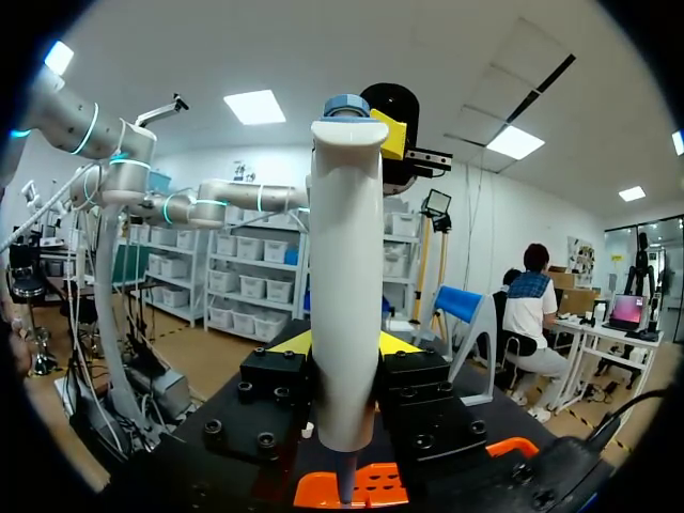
The point at column 434, row 86 — depth?
Maybe 4.9ft.

please estimate depth for the point at column 161, row 285
Approximately 8.0ft.

How far does the point at column 186, row 92 lie from the point of view of this shot?
5.1ft.

Along the viewing direction, how far away is the point at column 258, row 136?
Estimated at 8.9ft.

Is the point at column 493, row 125 less than 4.2ft out from the lens? Reply YES or NO.
NO

Is the point at column 191, row 360 nearer than 8ft to the camera or not? Reply YES or NO.
YES

From this vantage point, how far off is the point at column 263, row 134?
About 8.7ft from the camera.

need distance the point at column 263, row 134 to the point at column 161, row 285
8.6ft

